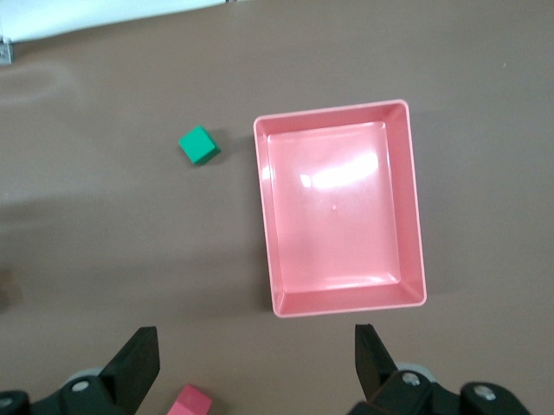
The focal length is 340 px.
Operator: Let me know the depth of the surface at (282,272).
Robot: 24.9 inches
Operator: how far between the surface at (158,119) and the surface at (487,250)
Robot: 25.8 inches
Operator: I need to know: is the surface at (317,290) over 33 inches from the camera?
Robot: no
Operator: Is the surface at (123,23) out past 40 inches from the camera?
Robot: no
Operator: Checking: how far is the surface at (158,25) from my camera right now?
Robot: 24.8 inches
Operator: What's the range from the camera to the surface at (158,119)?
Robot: 25.1 inches
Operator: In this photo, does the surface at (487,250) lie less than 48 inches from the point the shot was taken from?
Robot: yes
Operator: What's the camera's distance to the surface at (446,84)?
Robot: 23.5 inches
